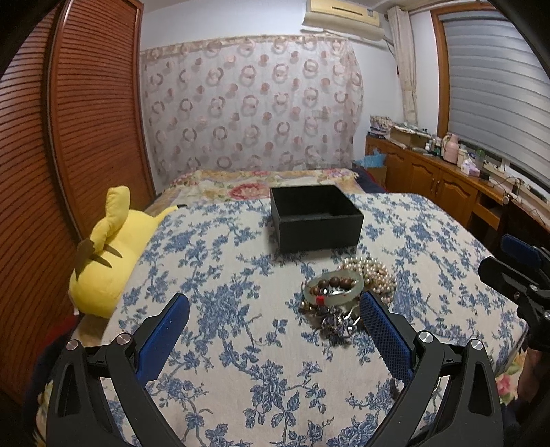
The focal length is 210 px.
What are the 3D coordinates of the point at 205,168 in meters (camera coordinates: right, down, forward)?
(-0.738, -0.697, 2.092)

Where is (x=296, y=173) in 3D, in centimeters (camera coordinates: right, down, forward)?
(15.4, -43.1, 145.5)

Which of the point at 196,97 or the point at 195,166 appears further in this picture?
the point at 195,166

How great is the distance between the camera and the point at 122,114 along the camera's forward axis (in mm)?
769

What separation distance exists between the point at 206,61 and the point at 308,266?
7.308 feet

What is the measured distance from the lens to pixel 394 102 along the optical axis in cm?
179.9

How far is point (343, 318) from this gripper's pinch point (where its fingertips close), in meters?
0.11

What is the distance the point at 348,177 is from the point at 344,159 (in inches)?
36.78

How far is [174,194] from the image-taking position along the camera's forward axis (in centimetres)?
117.8

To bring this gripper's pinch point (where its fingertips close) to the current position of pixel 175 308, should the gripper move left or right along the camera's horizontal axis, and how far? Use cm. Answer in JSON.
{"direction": "left", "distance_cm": 4.9}

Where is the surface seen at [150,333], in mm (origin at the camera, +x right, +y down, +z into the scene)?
(-51, 41, 69)

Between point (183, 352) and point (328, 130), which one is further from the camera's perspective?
point (328, 130)

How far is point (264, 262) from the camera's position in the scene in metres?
0.30

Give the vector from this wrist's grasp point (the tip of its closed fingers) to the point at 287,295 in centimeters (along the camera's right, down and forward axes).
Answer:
(1.5, 3.9, 11.9)

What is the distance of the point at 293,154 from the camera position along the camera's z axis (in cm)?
213.5

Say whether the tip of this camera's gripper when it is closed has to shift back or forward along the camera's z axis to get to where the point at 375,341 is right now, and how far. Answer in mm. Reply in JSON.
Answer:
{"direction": "back", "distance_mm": 45}

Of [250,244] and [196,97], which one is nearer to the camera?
[250,244]

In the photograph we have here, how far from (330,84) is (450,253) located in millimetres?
2145

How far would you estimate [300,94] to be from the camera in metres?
1.79

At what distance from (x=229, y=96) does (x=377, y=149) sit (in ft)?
5.26

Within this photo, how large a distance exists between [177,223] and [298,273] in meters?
0.27

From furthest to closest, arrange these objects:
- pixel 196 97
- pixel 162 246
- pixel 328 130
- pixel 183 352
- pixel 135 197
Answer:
1. pixel 328 130
2. pixel 196 97
3. pixel 135 197
4. pixel 162 246
5. pixel 183 352

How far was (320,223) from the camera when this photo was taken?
0.29m

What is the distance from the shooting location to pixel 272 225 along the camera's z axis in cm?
38.1

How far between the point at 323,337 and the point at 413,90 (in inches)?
96.75

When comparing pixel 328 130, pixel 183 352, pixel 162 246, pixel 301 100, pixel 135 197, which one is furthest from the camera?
pixel 328 130

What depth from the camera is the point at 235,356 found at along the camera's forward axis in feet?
0.60
